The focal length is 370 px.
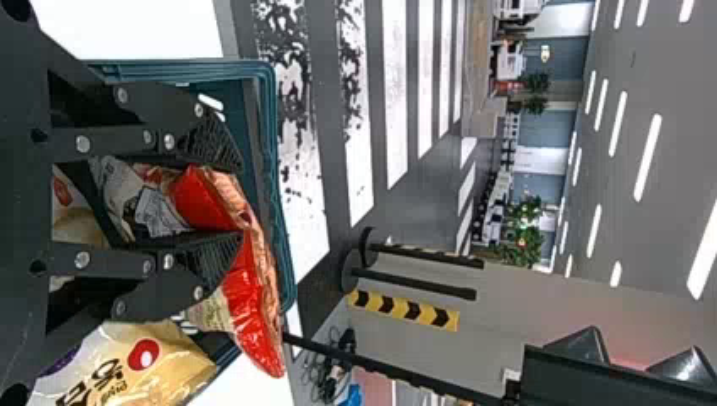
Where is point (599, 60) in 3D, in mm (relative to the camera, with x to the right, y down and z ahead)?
(6515, -3830, 9833)

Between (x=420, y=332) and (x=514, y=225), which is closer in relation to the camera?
(x=420, y=332)

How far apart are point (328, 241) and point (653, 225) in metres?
4.582

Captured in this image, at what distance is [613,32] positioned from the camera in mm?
8489

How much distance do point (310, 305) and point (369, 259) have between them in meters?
0.818

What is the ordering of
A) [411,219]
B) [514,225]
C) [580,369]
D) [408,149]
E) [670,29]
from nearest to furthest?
[580,369] < [408,149] < [411,219] < [670,29] < [514,225]

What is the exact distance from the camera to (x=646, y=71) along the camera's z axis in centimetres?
573.6

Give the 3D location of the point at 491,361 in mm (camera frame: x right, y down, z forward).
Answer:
(849, 1026, 2338)

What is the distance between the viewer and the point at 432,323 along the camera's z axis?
2.416 metres

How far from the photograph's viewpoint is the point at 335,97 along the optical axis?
2190 mm

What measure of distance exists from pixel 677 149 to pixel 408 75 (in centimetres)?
344.2

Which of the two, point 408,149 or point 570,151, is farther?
point 570,151

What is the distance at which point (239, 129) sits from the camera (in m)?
0.271

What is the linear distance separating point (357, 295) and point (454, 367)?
2.668 ft

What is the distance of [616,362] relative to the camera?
1.995 meters

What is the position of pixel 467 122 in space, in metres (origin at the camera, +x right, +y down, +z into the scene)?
(1.838, -1.331, 6.189)

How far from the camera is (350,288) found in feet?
8.556

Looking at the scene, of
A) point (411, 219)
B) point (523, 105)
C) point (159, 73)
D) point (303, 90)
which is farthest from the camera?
point (523, 105)

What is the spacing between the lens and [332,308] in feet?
8.132

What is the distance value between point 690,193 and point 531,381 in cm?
365.3

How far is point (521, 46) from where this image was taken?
8.105 meters

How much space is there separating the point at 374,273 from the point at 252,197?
7.574 feet

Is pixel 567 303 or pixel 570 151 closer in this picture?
pixel 567 303
